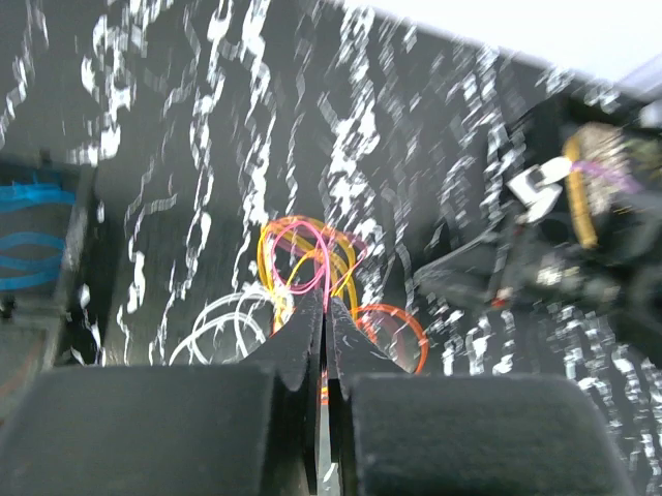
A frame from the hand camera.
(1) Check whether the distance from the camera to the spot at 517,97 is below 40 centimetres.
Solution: no
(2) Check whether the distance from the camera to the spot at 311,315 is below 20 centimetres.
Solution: yes
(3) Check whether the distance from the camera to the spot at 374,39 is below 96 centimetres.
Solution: yes
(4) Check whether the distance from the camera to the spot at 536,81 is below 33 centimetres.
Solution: no
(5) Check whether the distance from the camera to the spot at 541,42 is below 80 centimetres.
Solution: yes
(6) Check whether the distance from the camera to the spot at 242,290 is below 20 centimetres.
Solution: no
